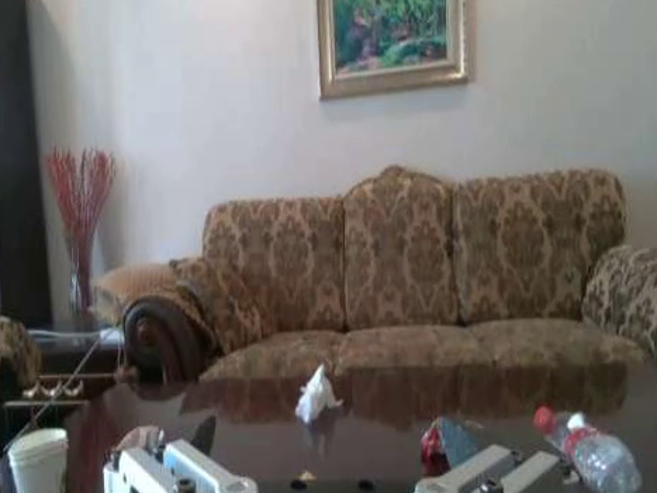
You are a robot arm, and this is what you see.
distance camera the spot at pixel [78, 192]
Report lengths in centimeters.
257.7 centimeters.

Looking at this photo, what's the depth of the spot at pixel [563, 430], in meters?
0.745 meters.

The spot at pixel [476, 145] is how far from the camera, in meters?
2.481 meters.

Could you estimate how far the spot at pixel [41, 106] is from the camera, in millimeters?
2746 millimeters.

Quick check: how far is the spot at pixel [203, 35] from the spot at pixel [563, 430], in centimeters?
246.1 centimeters.

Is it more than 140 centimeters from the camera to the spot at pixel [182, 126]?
Yes.

